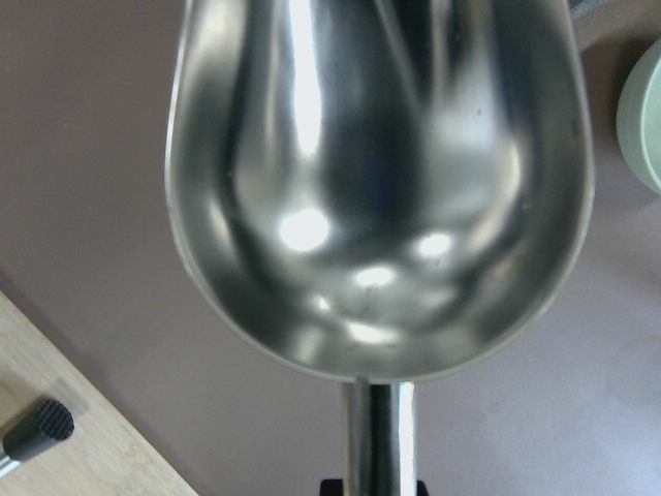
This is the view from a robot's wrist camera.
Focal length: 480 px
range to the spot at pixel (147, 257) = 33.9 centimeters
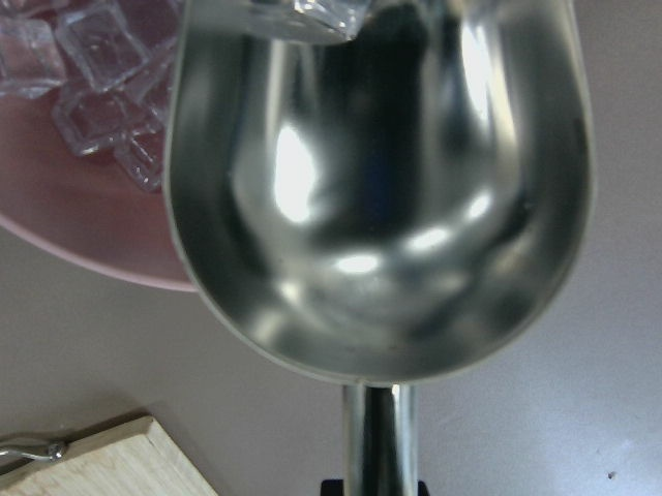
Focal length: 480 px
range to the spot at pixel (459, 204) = 13.9 centimeters
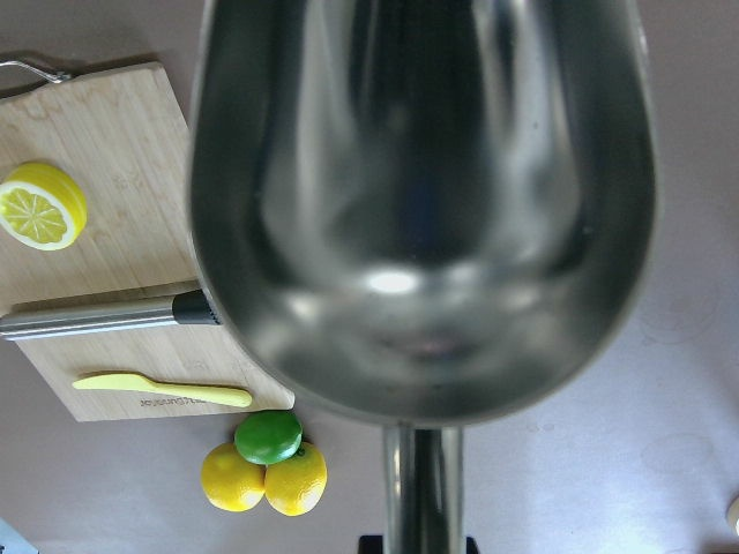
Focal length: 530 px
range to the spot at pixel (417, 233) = 14.5 centimeters
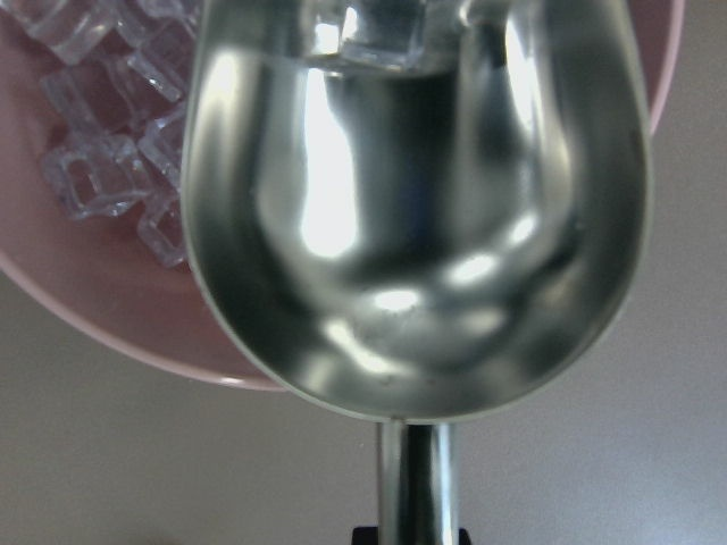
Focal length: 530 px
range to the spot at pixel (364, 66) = 13.3 centimeters
